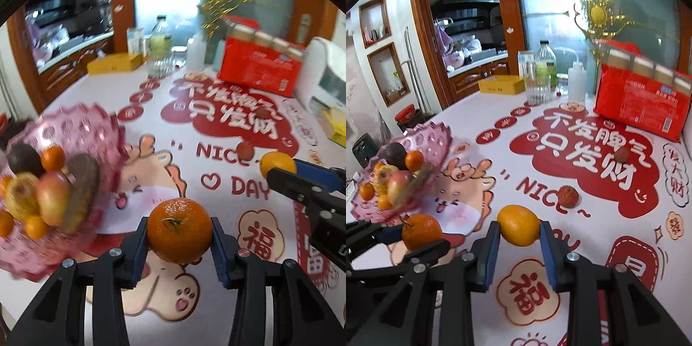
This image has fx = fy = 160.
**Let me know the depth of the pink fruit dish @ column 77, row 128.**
about 24.3 centimetres

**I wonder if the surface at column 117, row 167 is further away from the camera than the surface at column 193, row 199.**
no

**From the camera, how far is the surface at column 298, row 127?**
about 34.2 centimetres

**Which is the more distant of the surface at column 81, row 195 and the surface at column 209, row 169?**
the surface at column 209, row 169

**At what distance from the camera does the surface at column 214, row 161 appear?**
about 25.9 centimetres

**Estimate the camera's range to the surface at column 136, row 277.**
about 7.0 centimetres

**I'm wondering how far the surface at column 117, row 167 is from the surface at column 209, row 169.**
about 14.3 centimetres

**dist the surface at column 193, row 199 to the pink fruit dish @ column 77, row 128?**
about 22.7 centimetres

